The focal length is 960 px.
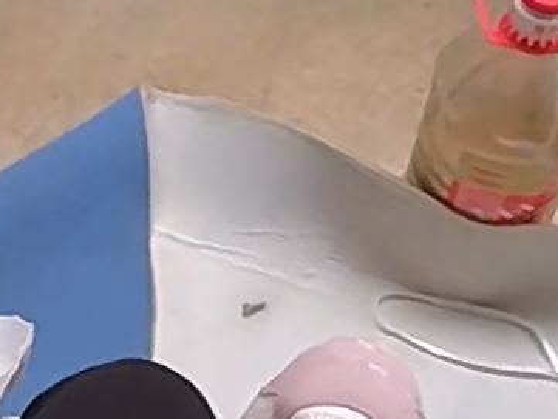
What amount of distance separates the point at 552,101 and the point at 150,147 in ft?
1.47

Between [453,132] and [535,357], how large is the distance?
269 millimetres

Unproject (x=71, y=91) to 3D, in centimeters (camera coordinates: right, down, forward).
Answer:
(-26.3, -15.0, 119.4)

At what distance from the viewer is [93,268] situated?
1001 millimetres

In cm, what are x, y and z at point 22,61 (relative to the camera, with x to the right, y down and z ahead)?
(-33.3, -19.3, 121.1)

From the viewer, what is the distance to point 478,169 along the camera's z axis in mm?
886

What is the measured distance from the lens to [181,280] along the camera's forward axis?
40.36 inches

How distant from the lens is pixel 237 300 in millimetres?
1021

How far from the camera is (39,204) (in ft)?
3.30

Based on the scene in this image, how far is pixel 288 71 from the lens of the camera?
122.4cm

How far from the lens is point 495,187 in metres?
0.90

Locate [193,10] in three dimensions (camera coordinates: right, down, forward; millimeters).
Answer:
(-115, -268, 1285)

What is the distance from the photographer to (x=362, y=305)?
102.1cm

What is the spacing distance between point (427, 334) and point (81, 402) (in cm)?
54.5

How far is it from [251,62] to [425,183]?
37.4cm

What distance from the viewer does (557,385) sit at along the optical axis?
3.232ft
